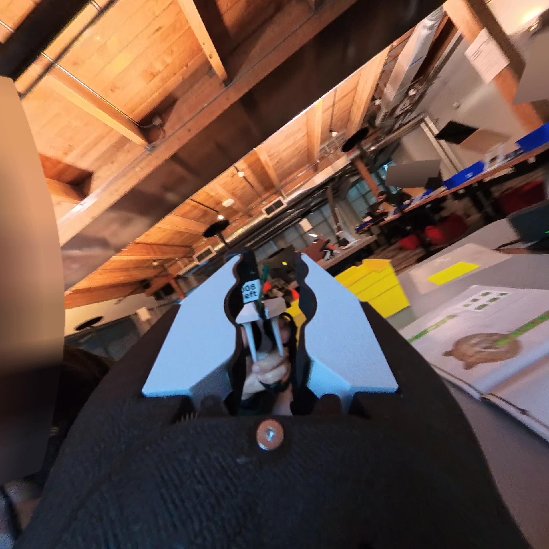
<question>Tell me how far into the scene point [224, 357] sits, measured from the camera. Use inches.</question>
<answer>Roughly 2.8 in from the viewpoint.</answer>
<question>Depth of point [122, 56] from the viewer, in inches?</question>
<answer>Somewhere near 85.8 in.</answer>
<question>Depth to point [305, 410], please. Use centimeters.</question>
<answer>Point [305, 410] sits about 32.9 cm away.</answer>
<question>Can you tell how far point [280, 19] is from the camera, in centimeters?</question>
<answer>Close to 261.9 cm.</answer>
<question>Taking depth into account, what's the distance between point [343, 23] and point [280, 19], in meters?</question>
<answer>Estimated: 0.706 m.</answer>
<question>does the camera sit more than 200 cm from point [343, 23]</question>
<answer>yes</answer>
